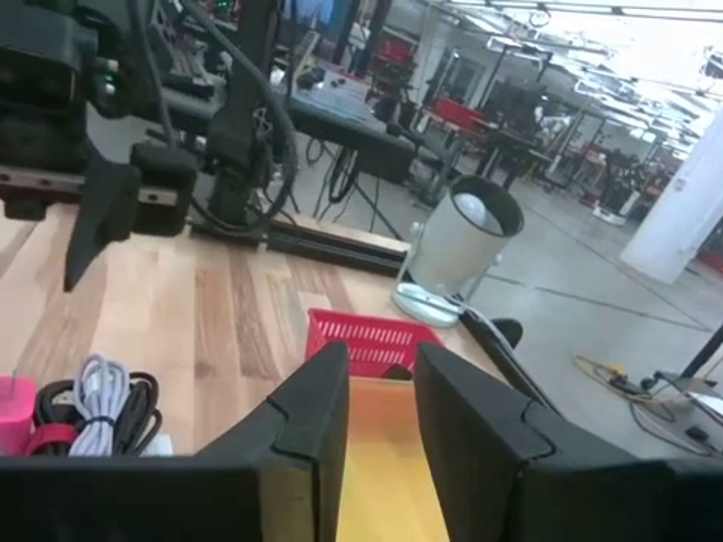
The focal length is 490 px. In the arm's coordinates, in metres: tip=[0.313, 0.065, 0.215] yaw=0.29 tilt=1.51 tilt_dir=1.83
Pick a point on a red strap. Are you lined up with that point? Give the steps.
Red strap: at (54, 434)
Where the gripper would land if lowered straight down: below the image
Gap right in the image: about -0.104 m
Gap up in the image: about 0.111 m
Image right, in the arm's axes = (cos(yaw), sin(yaw)) = (cos(0.29), sin(0.29)) = (0.958, 0.286)
Image up, in the arm's axes = (-sin(yaw), cos(yaw)) = (-0.286, 0.958)
Move = gap right * image right + gap up * image up = -0.104 * (0.958, 0.286) + 0.111 * (-0.286, 0.958) = (-0.131, 0.077) m
New position = tip + move = (0.313, 0.065) + (-0.131, 0.077) = (0.182, 0.142) m
Length of the move = sqrt((-0.131)^2 + 0.077^2) = 0.152 m
Lined up (within 0.02 m)? 0.152 >= 0.02, so no
